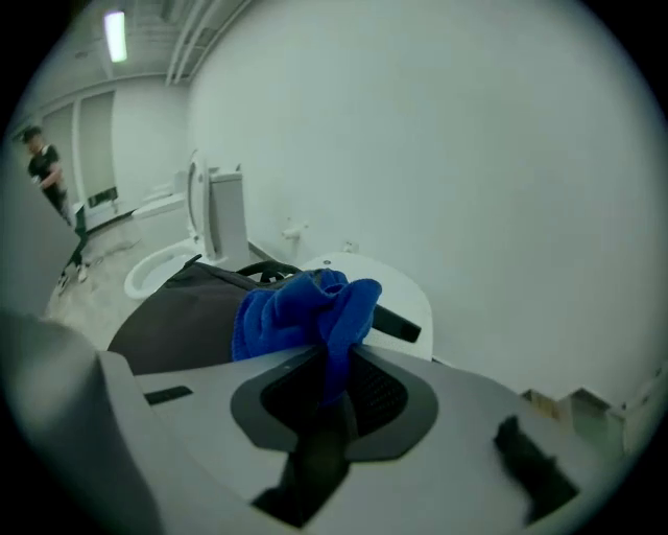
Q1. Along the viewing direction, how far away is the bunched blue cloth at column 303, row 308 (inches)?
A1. About 4.1 inches from the camera.

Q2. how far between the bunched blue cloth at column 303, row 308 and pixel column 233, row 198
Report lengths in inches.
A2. Somewhere around 24.2 inches.

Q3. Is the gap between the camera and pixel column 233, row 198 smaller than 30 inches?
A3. yes

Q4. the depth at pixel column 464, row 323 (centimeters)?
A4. About 49.1 centimeters.

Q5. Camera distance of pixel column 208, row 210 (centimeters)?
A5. Pixel column 208, row 210 sits about 45.3 centimeters away.

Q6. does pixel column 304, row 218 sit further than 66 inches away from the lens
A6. no

